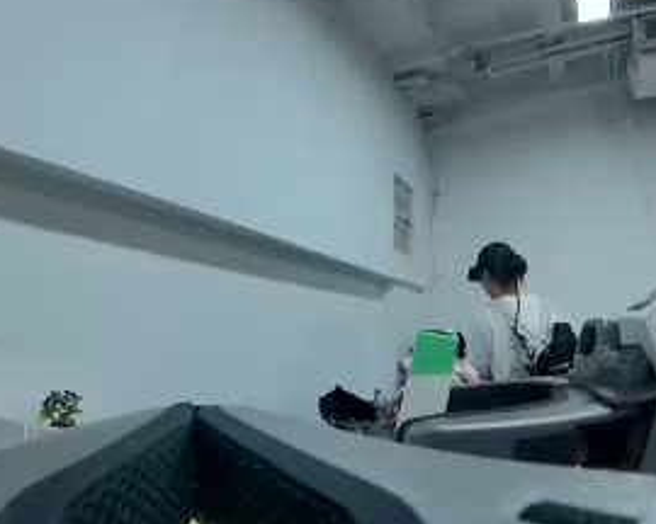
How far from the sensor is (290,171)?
60.75 inches

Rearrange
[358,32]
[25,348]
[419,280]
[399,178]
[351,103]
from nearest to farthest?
[25,348], [351,103], [358,32], [399,178], [419,280]

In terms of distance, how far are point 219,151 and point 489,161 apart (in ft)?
9.120

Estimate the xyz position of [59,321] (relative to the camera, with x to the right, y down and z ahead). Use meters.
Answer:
(-0.723, 0.186, 0.826)

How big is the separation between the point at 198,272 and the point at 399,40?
2.243 m

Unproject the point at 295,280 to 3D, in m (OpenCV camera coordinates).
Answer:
(-0.154, 0.089, 1.805)

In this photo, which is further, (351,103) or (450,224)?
(450,224)

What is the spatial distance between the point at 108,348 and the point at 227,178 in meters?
0.695

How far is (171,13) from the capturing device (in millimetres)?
1000

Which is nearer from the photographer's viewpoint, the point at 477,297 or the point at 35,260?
the point at 35,260

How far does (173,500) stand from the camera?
0.265 feet

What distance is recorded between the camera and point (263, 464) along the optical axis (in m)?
0.075

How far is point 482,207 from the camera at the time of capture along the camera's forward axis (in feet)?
10.691

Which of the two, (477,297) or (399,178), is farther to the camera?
(477,297)

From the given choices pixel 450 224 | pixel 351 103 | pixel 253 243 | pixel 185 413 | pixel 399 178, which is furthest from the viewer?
pixel 450 224

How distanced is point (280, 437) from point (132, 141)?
1.022 metres

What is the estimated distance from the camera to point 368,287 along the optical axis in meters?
2.526

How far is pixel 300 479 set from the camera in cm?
6.9

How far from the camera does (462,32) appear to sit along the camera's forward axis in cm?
243.8

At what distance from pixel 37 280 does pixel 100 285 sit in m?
0.198

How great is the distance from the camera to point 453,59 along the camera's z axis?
259.7 centimetres

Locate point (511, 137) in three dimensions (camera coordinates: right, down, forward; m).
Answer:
(1.629, -1.022, 3.184)

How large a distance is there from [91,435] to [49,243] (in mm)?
1004
